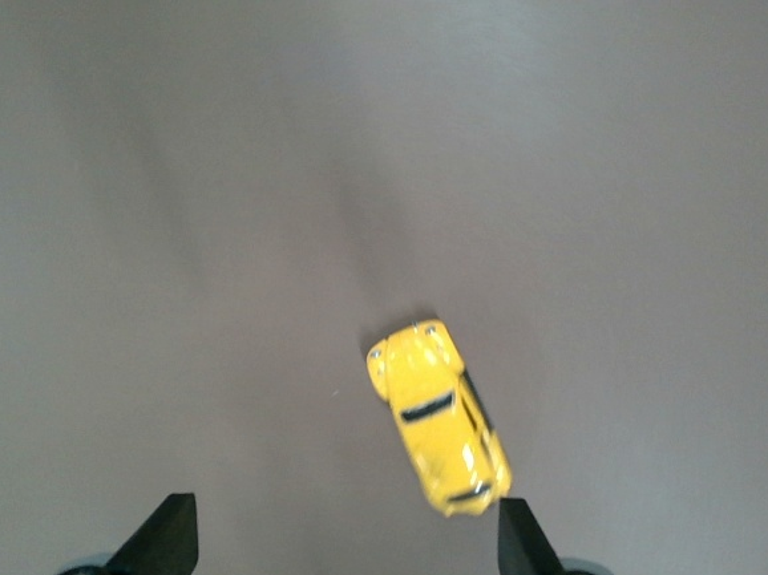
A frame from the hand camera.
[request] Is the yellow beetle car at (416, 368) less than 2 in from the gripper's fingertips? Format: JSON
[reply] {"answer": false}
